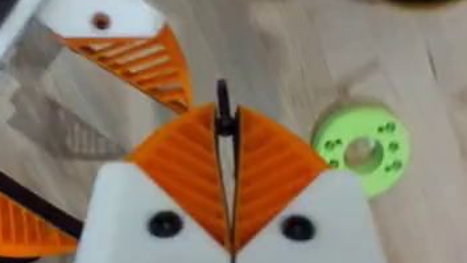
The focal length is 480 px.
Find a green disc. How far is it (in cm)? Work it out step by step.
Position in the image: (362, 139)
Edge pixels: (331, 113), (402, 174)
Apparent span = sqrt((402 - 331)^2 + (174 - 113)^2) = 94 px
Physical span ≈ 9.1 cm
Depth = focal length * physical span / apparent span = 480 * 9.1 / 94 = 46.5 cm
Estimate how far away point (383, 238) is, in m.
0.495
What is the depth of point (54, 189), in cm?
45.4
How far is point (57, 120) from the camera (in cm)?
43.7
